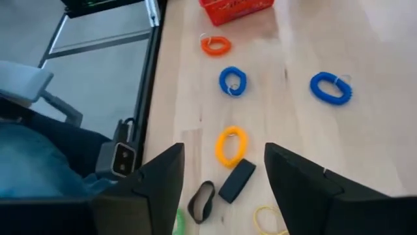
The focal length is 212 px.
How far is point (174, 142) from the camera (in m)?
0.330
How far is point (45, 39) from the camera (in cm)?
216.6
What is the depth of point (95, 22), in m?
2.080
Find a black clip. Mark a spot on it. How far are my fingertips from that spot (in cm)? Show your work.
Where the fingertips would meet: pixel (228, 152), depth: about 10.9 cm
Black clip: pixel (237, 179), depth: about 26.9 cm
Forward = object depth - fingertip depth = 26.9 - 10.9 = 16.0 cm
Right of the fingertips: about 2.7 cm
Down from the fingertips: about 6.2 cm
Straight-line distance = sqrt(forward^2 + right^2 + down^2) = sqrt(16.0^2 + 2.7^2 + 6.2^2) = 17.4 cm
